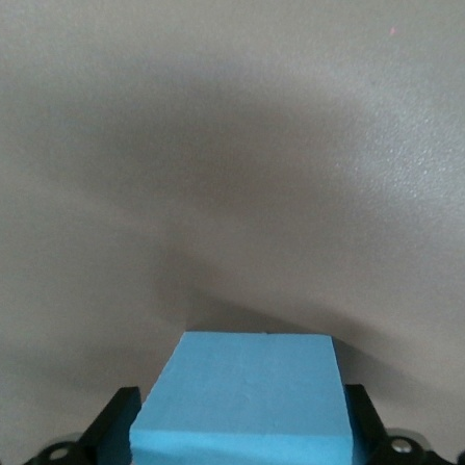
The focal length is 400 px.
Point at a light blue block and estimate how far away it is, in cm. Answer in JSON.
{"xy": [241, 418], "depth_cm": 11.0}
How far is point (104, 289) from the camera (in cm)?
16.0
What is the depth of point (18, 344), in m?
0.169
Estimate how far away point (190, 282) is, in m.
0.157
